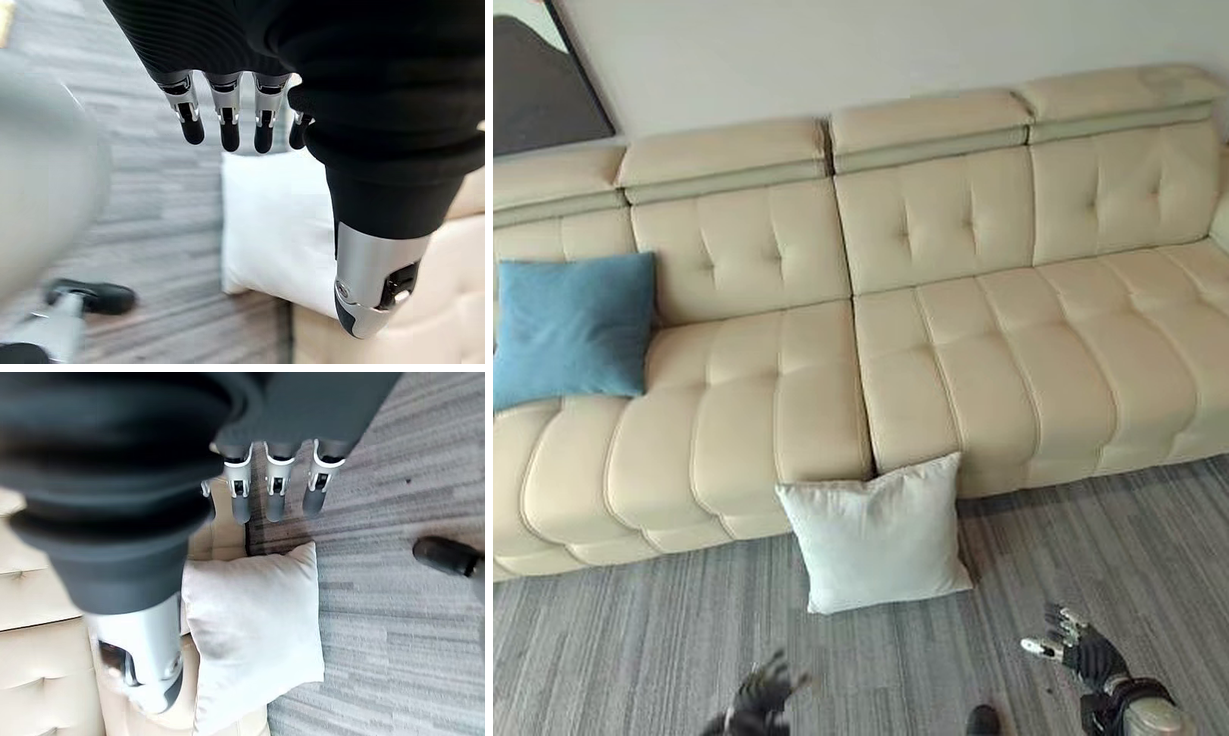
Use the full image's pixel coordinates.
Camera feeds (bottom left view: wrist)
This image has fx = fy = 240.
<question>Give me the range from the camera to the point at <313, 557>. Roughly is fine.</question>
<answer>Close to 67cm.</answer>
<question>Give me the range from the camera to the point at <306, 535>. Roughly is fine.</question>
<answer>Close to 70cm.</answer>
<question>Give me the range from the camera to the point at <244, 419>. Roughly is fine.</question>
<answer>Close to 6cm.</answer>
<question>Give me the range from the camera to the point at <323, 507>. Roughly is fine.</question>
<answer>Close to 66cm.</answer>
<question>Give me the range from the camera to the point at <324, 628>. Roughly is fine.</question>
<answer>Close to 71cm.</answer>
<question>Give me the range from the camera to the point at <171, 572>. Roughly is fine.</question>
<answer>Close to 7cm.</answer>
